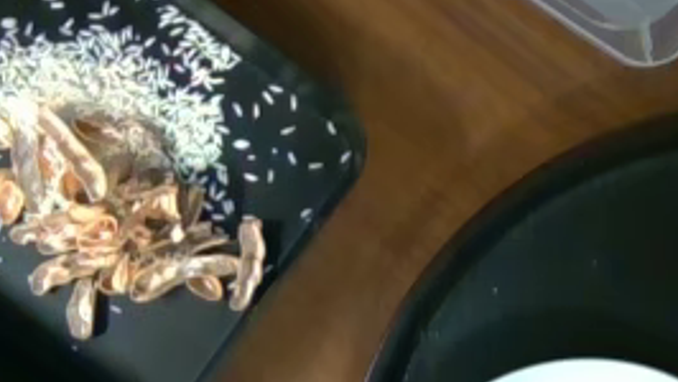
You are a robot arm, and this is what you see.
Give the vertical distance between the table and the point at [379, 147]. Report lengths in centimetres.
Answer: 0.0 centimeters
